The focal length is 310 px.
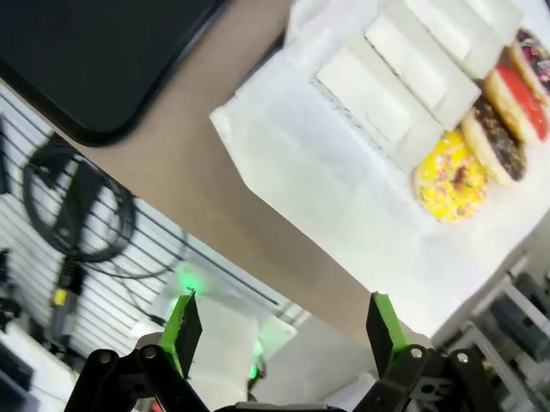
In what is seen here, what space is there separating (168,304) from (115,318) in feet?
0.403

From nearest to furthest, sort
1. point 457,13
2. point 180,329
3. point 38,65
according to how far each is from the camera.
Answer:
point 180,329 < point 457,13 < point 38,65

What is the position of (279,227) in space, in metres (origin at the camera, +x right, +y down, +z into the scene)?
(0.008, 0.010, 0.269)

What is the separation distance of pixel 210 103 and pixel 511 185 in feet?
0.806

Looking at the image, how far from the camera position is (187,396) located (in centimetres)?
7.6

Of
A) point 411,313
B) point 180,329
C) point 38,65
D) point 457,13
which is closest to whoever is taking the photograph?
point 180,329

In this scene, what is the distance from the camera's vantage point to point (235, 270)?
0.436 meters

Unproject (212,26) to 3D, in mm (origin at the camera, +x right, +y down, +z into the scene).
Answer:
(-40, -131, 187)

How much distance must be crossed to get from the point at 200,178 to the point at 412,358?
0.671 feet

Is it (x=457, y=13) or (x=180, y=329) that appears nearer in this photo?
(x=180, y=329)

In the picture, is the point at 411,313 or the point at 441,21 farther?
the point at 411,313

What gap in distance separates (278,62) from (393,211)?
0.143 metres

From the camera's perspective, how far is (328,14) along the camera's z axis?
0.151m

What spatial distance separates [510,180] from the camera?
0.626 ft

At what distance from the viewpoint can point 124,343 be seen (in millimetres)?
529

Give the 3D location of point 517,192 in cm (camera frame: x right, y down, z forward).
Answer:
(22.4, -2.1, 22.1)

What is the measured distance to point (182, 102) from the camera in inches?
8.34

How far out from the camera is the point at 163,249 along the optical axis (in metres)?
0.429

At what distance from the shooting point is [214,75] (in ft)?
0.665

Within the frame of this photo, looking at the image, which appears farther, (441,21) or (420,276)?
(420,276)

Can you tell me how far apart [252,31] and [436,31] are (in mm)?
123

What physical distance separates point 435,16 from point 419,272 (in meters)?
0.204

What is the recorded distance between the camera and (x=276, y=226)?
268mm
